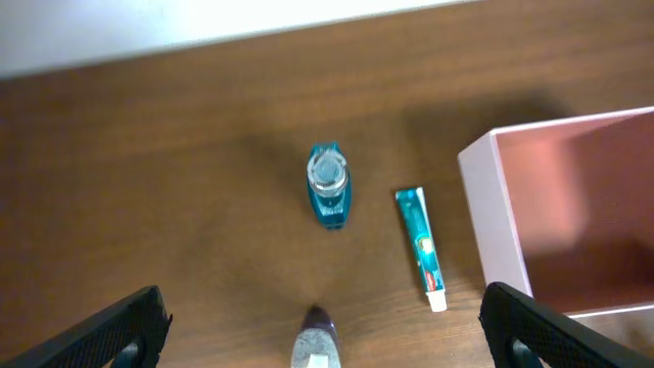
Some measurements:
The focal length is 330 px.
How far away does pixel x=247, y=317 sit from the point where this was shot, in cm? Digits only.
39.9
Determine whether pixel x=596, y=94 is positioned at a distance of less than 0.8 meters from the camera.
Yes.
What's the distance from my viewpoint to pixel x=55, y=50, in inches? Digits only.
17.4
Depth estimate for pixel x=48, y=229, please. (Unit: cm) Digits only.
42.4
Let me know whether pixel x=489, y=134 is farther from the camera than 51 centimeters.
No.
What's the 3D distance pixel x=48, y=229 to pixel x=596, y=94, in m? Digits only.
0.747
